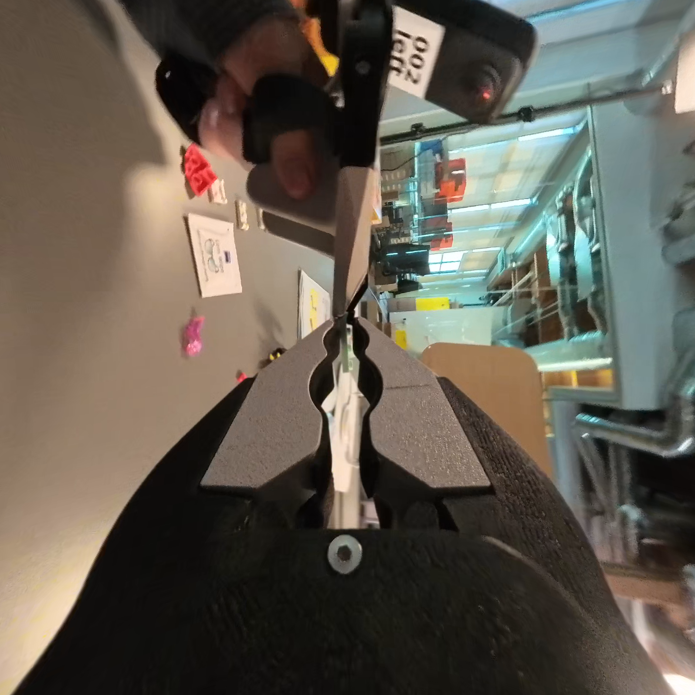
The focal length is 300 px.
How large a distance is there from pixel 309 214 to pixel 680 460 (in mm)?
4071

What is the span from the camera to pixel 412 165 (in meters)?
3.537

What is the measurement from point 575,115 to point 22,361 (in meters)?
5.138

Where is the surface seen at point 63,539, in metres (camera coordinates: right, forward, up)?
(-0.123, 0.129, -0.083)

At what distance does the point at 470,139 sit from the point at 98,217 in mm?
4858

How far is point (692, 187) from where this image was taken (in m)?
2.324

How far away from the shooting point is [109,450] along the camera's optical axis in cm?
14.8

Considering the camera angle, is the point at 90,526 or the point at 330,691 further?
the point at 90,526

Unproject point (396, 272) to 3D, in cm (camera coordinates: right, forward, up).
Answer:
(69.0, 418.7, 105.8)

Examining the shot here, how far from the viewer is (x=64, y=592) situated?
0.129 m

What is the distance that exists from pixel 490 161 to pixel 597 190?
6.557 ft

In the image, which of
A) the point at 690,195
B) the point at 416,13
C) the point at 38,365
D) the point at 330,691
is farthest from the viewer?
the point at 690,195

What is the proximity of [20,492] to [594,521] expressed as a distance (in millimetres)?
4742

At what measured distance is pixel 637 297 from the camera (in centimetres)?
249.1

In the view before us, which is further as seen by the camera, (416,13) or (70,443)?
(416,13)

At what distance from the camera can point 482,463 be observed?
0.069m

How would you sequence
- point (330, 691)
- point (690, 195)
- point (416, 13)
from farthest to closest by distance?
point (690, 195) → point (416, 13) → point (330, 691)

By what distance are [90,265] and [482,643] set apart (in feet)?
0.621

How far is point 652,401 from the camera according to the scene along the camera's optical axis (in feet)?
7.795

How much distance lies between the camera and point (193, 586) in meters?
0.046

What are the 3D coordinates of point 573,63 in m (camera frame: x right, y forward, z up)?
(2.021, 2.654, 2.535)

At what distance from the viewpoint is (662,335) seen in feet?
7.917

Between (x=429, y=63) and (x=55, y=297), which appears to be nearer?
(x=55, y=297)
